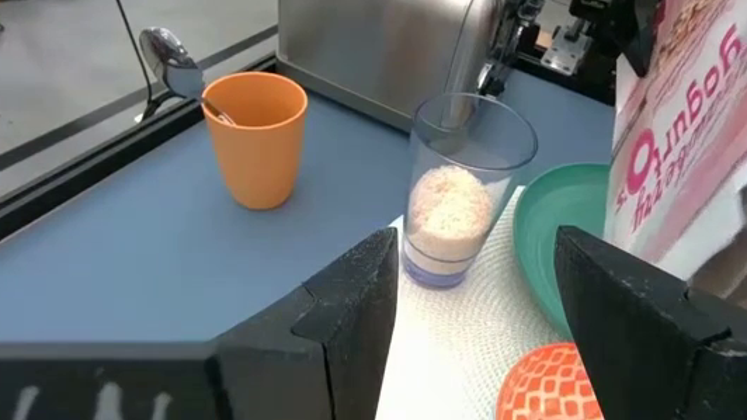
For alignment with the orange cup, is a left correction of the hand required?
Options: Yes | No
Yes
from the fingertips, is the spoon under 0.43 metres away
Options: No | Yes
Yes
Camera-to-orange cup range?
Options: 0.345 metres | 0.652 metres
0.345 metres
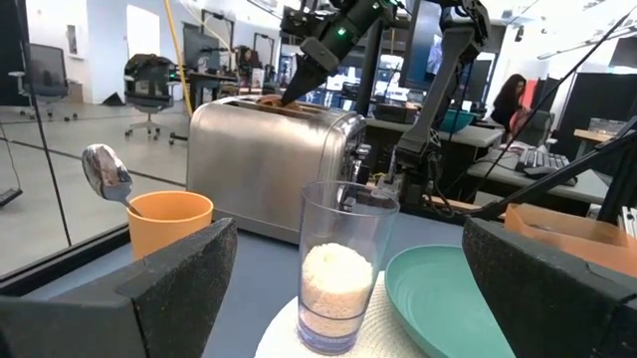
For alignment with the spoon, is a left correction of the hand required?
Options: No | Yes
Yes
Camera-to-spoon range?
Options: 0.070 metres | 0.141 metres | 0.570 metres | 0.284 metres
0.284 metres
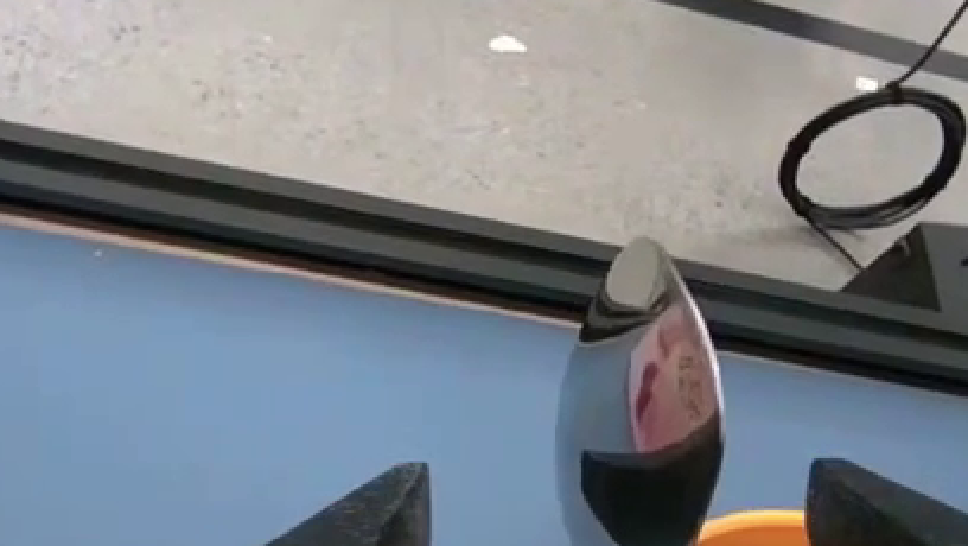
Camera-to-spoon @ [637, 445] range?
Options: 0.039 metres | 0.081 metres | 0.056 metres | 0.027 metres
0.081 metres
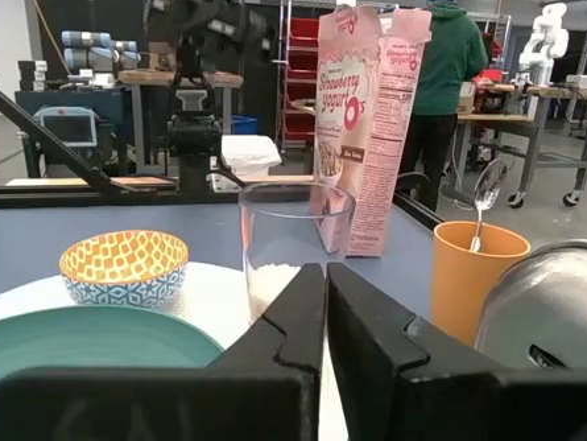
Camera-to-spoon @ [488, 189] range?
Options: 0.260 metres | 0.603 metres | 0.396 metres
0.396 metres
